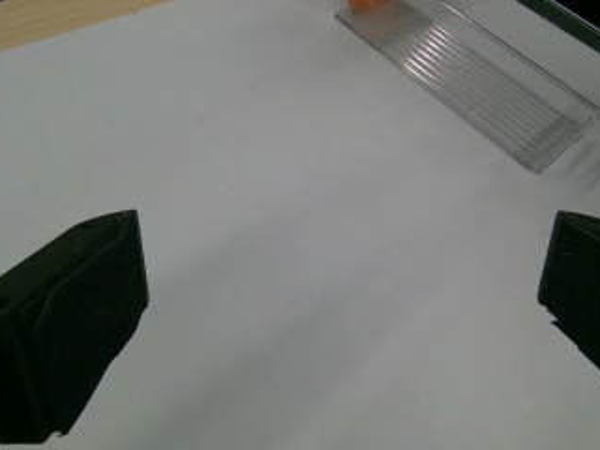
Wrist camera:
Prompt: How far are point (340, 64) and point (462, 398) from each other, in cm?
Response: 29.1 cm

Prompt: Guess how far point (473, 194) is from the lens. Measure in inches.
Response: 12.3 in

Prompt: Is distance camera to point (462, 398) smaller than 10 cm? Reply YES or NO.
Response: NO

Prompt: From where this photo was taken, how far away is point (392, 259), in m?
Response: 0.273 m

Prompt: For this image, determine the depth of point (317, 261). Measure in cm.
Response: 26.5 cm

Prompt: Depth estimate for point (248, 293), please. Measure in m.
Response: 0.248 m

